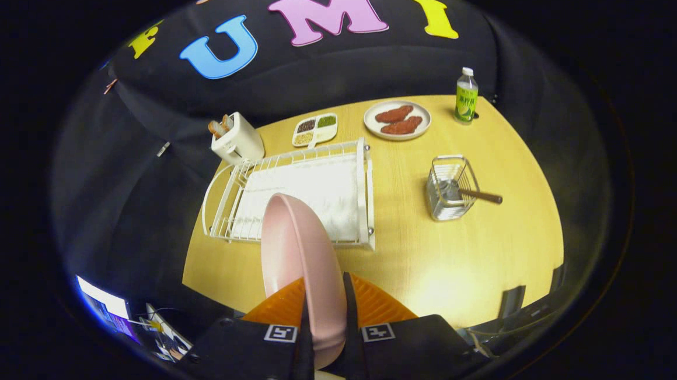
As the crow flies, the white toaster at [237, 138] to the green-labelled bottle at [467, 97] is 66.2 cm.
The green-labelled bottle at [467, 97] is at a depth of 35.9 cm.
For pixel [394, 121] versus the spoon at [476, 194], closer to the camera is the spoon at [476, 194].
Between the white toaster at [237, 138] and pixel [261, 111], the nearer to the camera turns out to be the white toaster at [237, 138].
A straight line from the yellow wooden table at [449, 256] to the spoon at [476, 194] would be 14.3 cm long.
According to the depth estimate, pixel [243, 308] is 33.0 cm from the camera.
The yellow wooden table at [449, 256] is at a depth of 28.7 cm.
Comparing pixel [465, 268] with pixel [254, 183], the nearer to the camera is pixel [465, 268].
